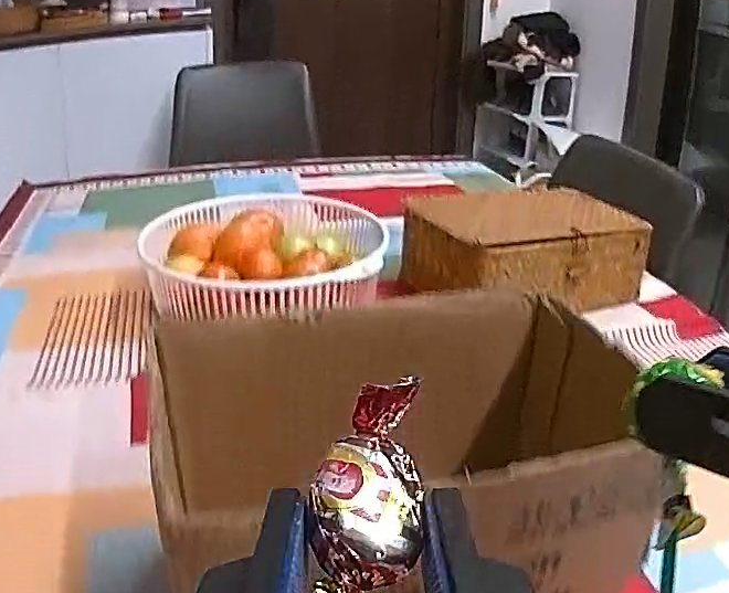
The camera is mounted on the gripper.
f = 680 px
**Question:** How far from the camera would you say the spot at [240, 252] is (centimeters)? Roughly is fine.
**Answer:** That's 63 cm.

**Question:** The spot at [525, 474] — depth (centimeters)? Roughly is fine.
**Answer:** The spot at [525, 474] sits about 25 cm away.

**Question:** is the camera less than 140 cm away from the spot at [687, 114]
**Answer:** no

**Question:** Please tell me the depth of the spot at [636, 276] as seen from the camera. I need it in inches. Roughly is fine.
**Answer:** I'd estimate 29 in.

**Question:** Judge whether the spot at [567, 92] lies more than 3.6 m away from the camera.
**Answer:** no

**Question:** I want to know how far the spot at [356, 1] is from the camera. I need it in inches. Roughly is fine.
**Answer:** Around 94 in.

